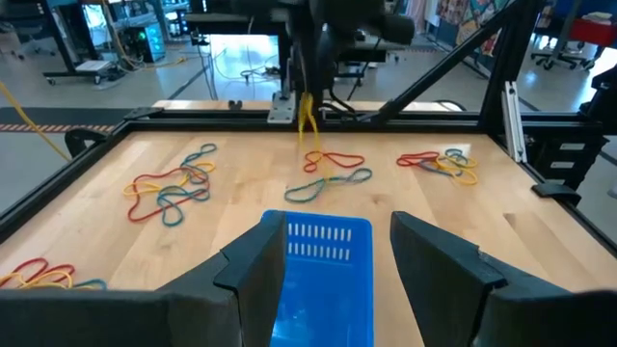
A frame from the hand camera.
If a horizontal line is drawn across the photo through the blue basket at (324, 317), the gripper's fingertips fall above it.
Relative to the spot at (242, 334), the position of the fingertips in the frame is higher.
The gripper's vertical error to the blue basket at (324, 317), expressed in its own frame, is 17 centimeters down.
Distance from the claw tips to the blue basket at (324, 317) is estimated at 21 centimeters.
